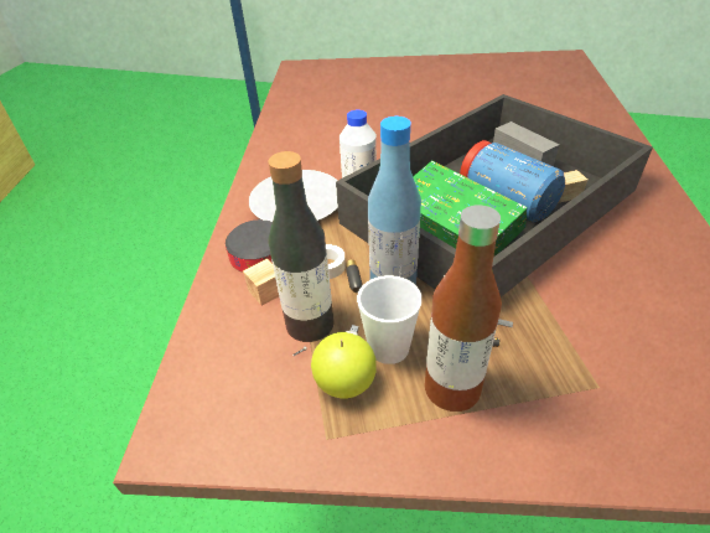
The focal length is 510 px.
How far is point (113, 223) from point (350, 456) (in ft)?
6.832

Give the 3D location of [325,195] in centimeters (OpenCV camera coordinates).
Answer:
(-4.8, -11.3, 81.6)

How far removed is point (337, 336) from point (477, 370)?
5.69 inches

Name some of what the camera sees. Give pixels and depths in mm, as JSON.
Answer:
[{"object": "bottle", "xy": [299, 254], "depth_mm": 510}, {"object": "can", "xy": [249, 244], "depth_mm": 688}, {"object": "cup", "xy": [389, 305], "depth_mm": 582}]

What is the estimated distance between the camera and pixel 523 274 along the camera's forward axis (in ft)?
2.160

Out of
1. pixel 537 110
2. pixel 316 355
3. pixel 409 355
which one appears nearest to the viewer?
pixel 316 355

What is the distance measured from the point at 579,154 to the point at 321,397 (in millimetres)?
585

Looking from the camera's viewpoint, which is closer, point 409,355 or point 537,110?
point 409,355

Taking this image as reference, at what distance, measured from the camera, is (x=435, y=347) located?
1.575 ft

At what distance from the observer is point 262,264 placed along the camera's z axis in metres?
0.656

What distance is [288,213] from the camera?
19.36 inches

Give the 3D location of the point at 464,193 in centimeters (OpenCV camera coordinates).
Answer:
(15.2, -10.0, 71.6)

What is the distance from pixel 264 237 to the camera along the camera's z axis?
2.291 feet

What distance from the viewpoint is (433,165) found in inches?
30.12

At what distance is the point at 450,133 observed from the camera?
833mm

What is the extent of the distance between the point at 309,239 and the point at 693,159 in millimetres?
2532

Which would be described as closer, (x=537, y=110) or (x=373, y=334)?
(x=373, y=334)

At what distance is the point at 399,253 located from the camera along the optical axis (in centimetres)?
58.9
